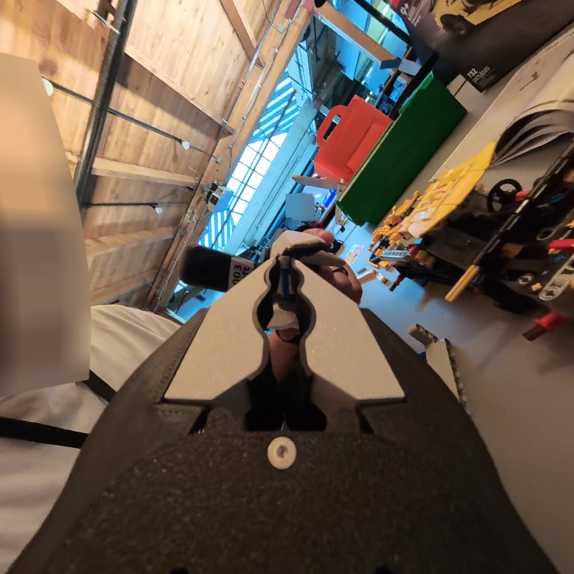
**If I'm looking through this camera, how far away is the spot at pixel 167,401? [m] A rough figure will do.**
0.06 m

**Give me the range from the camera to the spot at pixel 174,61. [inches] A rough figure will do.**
120 in

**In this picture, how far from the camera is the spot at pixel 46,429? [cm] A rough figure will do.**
23 cm

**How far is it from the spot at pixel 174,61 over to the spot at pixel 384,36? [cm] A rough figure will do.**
429 cm

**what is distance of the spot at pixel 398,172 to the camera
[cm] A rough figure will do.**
51 cm

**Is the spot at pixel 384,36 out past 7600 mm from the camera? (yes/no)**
no

